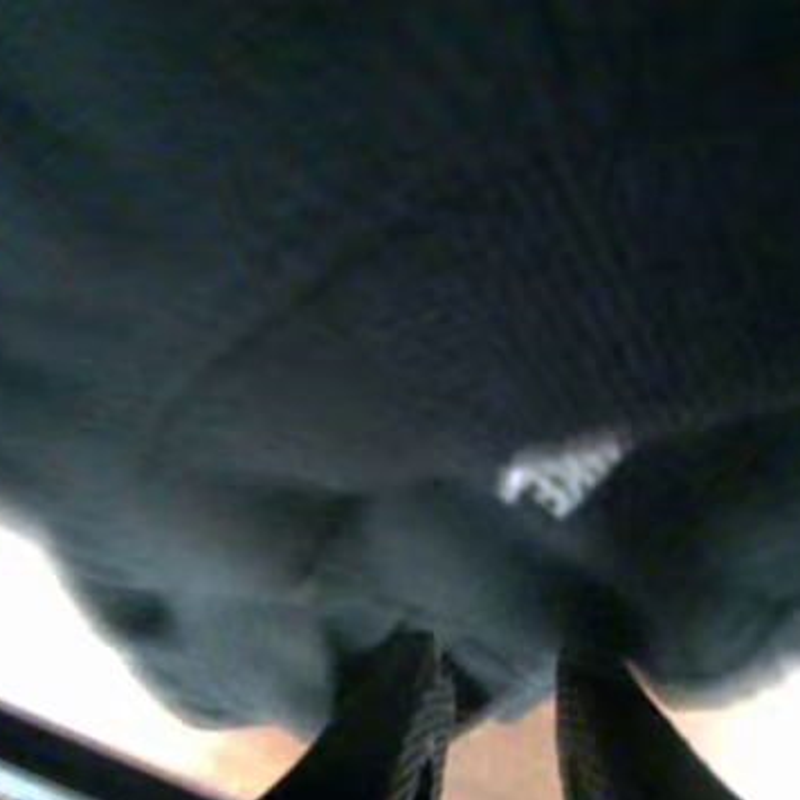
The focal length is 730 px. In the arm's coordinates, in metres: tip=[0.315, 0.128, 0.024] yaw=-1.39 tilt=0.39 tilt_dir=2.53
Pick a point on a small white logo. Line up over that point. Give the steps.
Small white logo: pixel (553, 475)
Spot straight below the gripper: (558, 486)
Error right in the image ≈ -0.001 m
Error up in the image ≈ 0.002 m
Image right, in the arm's axes = (cos(yaw), sin(yaw)) = (cos(-1.39), sin(-1.39)) = (0.180, -0.984)
Image up, in the arm's axes = (-sin(yaw), cos(yaw)) = (0.984, 0.180)
Move = error right × image right + error up × image up = -0.001 × (0.180, -0.984) + 0.002 × (0.984, 0.180) = (0.002, 0.001) m
New position = tip + move = (0.315, 0.128) + (0.002, 0.001) = (0.317, 0.129) m
Length of the move = √(0.002² + 0.001²) = 0.002 m
Lined up already (within 0.02 m)? 0.002 < 0.02, so yes
